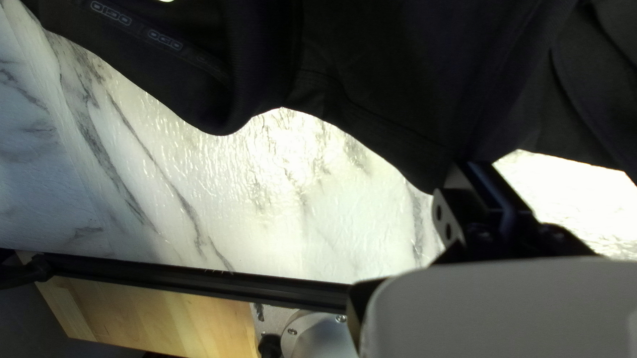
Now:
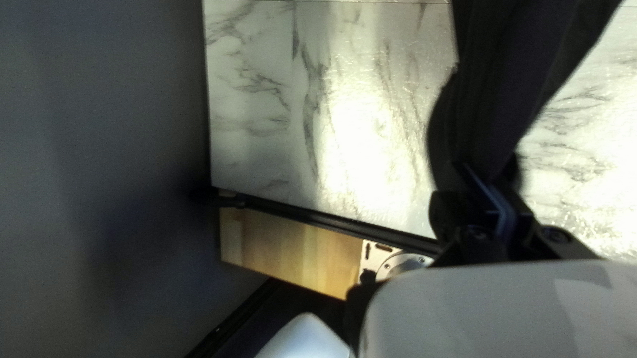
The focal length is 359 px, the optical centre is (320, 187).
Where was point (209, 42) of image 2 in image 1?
out of view
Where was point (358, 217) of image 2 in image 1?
[230, 268]
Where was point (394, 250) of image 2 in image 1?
[296, 309]
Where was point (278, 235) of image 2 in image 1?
[127, 301]
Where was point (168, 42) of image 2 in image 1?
out of view
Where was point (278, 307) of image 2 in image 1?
hidden
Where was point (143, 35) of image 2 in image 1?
out of view
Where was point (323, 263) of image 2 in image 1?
[205, 328]
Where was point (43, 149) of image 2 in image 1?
out of view
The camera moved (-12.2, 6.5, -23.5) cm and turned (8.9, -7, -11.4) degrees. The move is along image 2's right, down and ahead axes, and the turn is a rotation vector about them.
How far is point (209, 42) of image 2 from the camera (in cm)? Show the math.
Match in image 1: out of view, so can't triangulate
Estimated depth ≈ 57.1 cm
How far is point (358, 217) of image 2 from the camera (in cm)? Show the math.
Match in image 1: (230, 268)
Lens distortion: small
With the camera's turn undone = (230, 268) rotated by (-8.9, 7, 11.4) degrees = (252, 310)
Shift in x = 252 - 358 = -106 px
Pixels from centre = 252 - 320 = -68 px
Depth = (focal length × move right - pixels from centre × move ahead) / shift = (359 × (-12.2) - (-68) × (-23.5)) / (-106) = (-4379.8 - 1598) / (-106) = -5977.8 / (-106) = 56.4 cm
